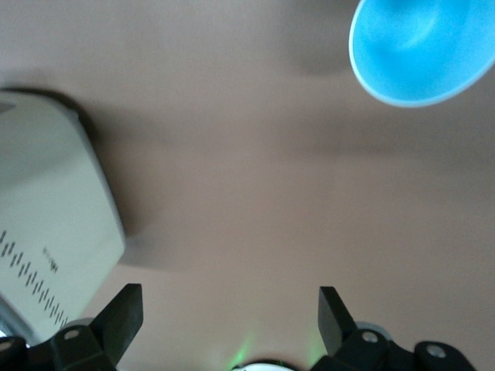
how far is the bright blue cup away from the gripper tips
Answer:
Approx. 22.0 cm.
